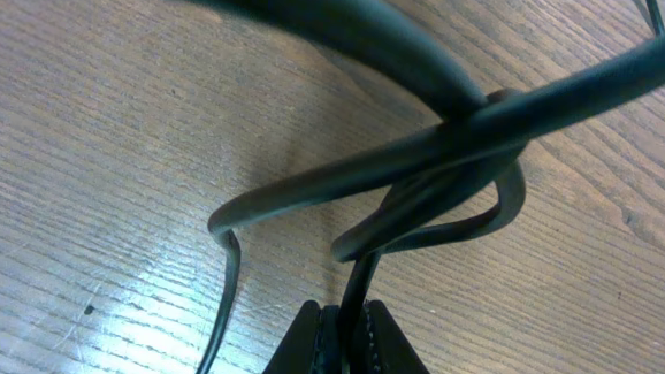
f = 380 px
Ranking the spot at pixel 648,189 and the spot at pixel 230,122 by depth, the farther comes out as the spot at pixel 648,189.
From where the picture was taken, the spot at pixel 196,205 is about 16.3 cm away.
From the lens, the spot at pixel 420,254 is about 18.2 cm away.
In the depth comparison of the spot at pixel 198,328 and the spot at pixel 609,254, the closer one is the spot at pixel 198,328.
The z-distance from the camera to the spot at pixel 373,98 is 18.3 cm.
